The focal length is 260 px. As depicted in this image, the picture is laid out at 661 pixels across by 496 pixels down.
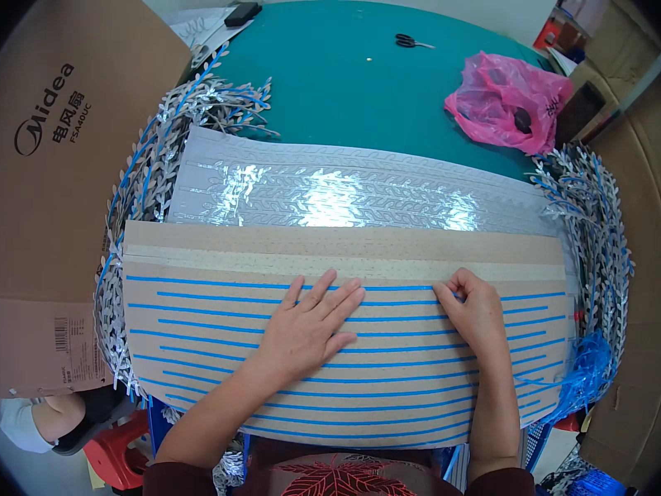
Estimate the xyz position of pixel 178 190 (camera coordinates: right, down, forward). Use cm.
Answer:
(-26.0, -9.9, 37.3)

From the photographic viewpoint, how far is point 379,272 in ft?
1.219

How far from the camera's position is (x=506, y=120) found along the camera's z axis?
1.345 ft

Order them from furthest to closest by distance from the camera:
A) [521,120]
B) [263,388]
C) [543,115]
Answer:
[521,120] → [543,115] → [263,388]

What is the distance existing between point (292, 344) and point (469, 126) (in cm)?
49.2

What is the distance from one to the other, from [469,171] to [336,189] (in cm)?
25.3

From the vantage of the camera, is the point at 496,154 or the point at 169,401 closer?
the point at 169,401

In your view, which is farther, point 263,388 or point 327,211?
point 327,211

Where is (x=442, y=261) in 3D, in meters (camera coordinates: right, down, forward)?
(0.173, 0.020, 0.369)

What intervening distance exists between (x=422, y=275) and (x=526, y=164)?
1.208 ft

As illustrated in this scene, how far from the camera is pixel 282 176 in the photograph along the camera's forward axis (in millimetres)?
413

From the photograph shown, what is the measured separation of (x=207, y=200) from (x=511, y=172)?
1.912ft

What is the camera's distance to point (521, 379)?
29.9 cm

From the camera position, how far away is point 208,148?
1.283ft

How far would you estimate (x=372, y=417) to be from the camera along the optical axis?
30.6 centimetres

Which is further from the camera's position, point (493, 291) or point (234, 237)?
point (234, 237)

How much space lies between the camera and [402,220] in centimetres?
38.6

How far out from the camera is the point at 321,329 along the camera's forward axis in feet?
1.070

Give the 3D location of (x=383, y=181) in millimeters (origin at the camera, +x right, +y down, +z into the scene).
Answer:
(88, -110, 404)

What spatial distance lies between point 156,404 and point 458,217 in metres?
1.037

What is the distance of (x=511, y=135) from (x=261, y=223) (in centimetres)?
52.6

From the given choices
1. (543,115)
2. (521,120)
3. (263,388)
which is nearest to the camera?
(263,388)

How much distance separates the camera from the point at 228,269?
1.247ft
